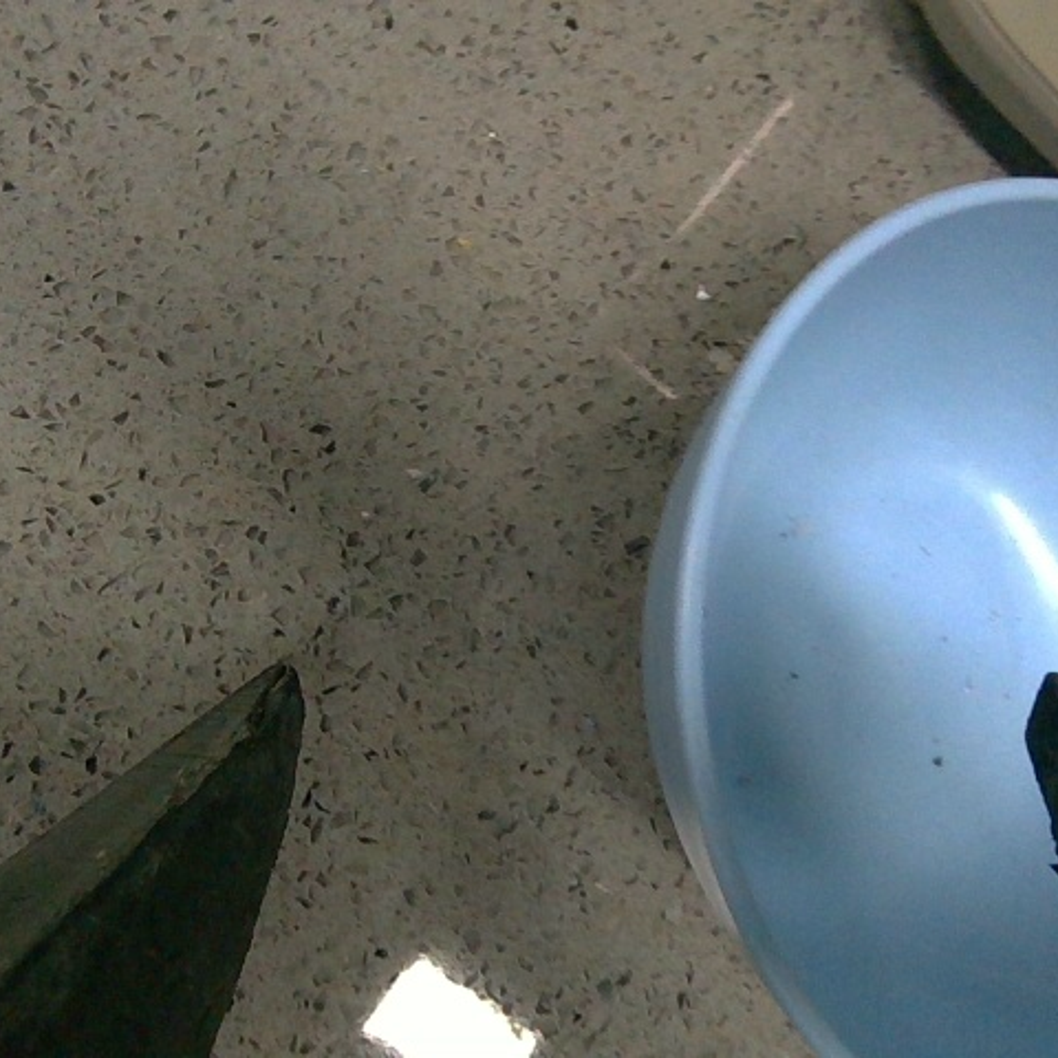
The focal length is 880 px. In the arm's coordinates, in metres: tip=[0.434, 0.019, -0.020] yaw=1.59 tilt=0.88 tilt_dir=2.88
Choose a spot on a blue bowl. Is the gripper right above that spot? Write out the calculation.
Blue bowl: pixel (975, 598)
Spot straight below the gripper: (665, 701)
Error right in the picture ≈ 0.087 m
Error up in the picture ≈ 0.029 m
Picture right, in the arm's axes = (cos(yaw), sin(yaw)) = (cos(1.59), sin(1.59)) = (-0.019, 1.000)
Picture up, in the arm's axes = (-sin(yaw), cos(yaw)) = (-1.000, -0.019)
Move = error right · picture right + error up · picture up = 0.087 · (-0.019, 1.000) + 0.029 · (-1.000, -0.019) = (-0.031, 0.086) m
Target = tip + move = (0.434, 0.019) + (-0.031, 0.086) = (0.403, 0.105) m
Length of the move = √((-0.031)² + 0.086²) = 0.091 m
Lined up (within 0.02 m)? 0.091 ≥ 0.02, so no
